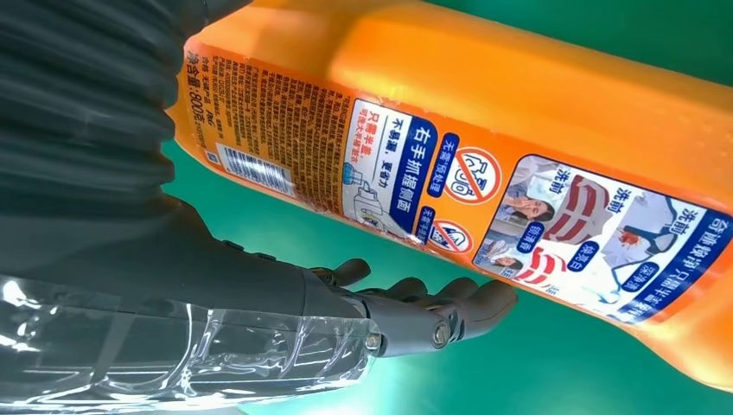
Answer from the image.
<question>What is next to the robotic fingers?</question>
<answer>An orange bottle is next to the robotic fingers.</answer>
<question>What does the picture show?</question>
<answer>It shows a dark robotic hand beside an orange bottle with Chinese writing, over a green background.</answer>
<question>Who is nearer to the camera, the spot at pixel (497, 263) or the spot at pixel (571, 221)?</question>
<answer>the spot at pixel (571, 221)</answer>
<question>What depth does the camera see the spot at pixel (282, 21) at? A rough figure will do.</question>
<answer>112 millimeters</answer>
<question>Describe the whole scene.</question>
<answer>A large orange bottle with printed Chinese labels lies across the view against a green surface. A dark robotic hand with jointed fingers reaches in from the left, and part of it is covered with shiny clear plastic. The bottle's labels include small pictures, a barcode and blue and white panels.</answer>
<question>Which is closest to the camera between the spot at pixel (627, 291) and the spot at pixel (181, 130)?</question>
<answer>the spot at pixel (627, 291)</answer>
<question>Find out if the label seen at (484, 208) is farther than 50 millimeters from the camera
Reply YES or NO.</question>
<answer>YES</answer>
